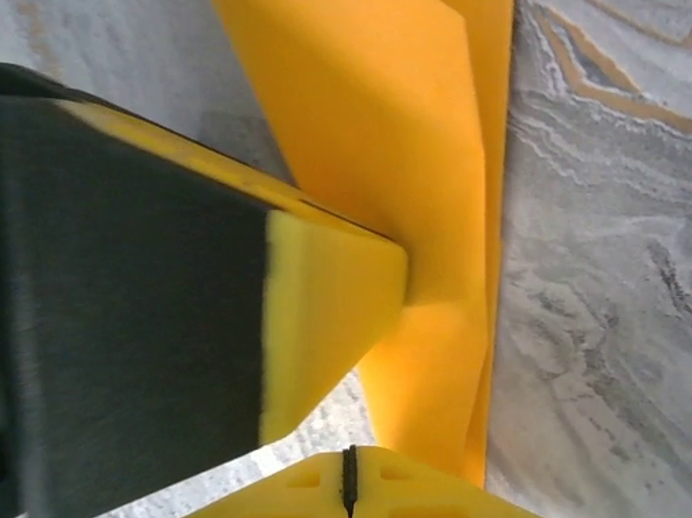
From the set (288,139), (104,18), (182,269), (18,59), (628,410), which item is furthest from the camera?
(18,59)

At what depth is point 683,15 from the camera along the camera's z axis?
78 mm

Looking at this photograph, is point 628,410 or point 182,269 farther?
point 628,410

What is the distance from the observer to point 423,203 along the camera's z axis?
10.1cm

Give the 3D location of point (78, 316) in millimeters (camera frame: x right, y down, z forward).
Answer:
(-32, 7, 64)

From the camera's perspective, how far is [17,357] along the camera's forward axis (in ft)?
0.209

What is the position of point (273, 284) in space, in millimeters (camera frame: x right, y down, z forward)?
(-10, 3, 72)

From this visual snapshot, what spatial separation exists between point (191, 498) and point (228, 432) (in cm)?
9.3

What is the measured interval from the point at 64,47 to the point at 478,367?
150 mm

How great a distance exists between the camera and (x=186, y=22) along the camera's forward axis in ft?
0.430

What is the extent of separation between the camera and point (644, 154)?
8.2 centimetres

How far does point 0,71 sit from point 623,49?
97 millimetres

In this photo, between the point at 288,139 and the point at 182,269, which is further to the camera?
the point at 288,139

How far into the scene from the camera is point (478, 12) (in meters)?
0.091

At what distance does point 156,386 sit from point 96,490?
0.057ft

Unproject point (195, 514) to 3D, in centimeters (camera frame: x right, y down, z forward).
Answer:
(-2.0, 3.4, 6.9)

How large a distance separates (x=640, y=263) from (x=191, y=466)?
0.247ft

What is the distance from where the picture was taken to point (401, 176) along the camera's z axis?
0.102 m

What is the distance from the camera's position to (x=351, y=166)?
10.8cm

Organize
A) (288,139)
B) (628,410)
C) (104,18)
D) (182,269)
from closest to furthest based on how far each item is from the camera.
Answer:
(182,269)
(628,410)
(288,139)
(104,18)

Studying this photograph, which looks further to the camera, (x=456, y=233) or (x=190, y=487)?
(x=190, y=487)

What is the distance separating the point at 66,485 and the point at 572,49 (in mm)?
99

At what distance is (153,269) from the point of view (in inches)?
2.57
